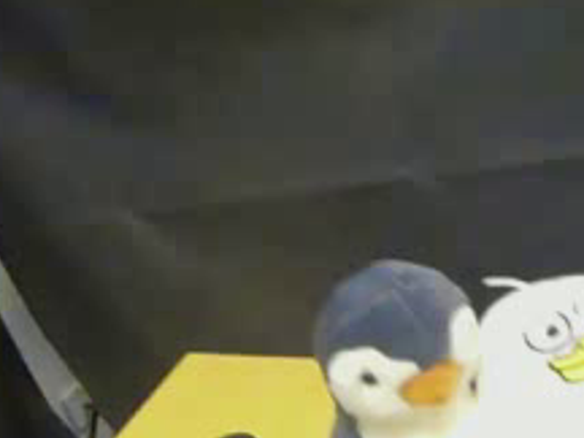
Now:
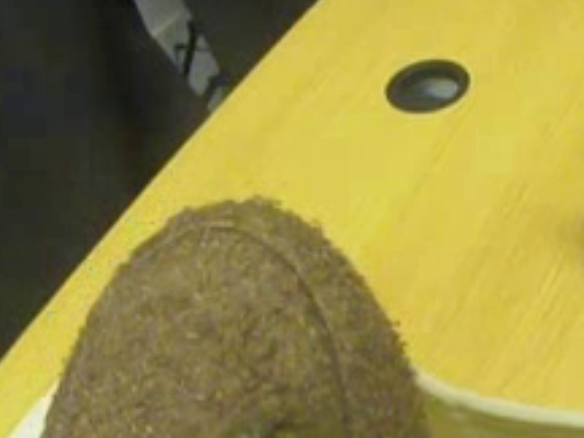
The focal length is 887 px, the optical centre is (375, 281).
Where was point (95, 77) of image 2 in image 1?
out of view
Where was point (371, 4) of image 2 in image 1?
[195, 390]
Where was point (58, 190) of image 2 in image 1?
out of view
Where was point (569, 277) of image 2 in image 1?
out of view
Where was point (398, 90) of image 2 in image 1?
out of view
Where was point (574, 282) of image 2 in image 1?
out of view
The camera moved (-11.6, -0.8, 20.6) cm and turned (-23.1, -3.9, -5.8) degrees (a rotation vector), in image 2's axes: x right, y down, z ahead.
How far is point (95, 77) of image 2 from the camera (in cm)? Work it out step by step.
Same point in image 1: out of view, so can't triangulate
Estimated depth ≈ 92.7 cm
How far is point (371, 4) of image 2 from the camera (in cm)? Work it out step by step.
Same point in image 1: (195, 390)
Lens distortion: too large to triangulate
Estimated depth ≈ 69.1 cm
